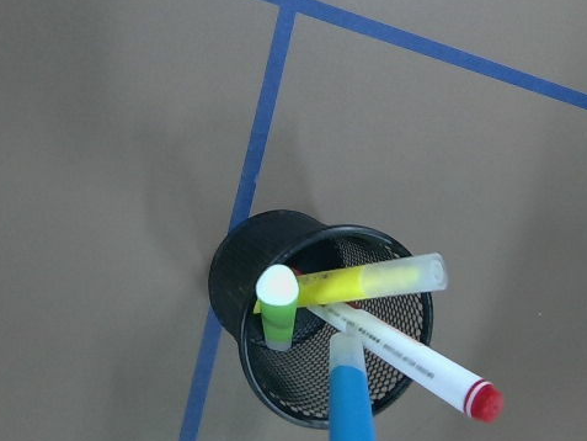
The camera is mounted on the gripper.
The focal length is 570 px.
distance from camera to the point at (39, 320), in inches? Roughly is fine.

12 in

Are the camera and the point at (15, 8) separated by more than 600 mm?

no

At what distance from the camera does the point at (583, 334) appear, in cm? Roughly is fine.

41 cm

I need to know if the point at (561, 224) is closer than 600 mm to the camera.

yes

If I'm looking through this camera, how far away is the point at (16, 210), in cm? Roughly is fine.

29 cm

